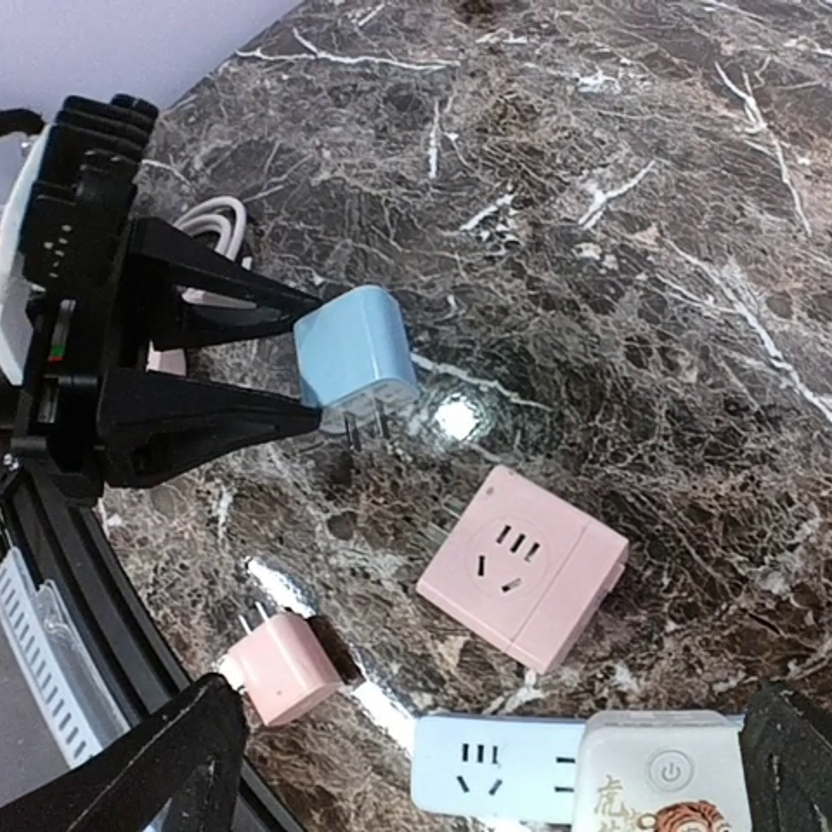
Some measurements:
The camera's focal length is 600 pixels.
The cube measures 2.4 inches across.
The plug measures 1.7 inches across.
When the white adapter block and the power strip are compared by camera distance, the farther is the power strip.
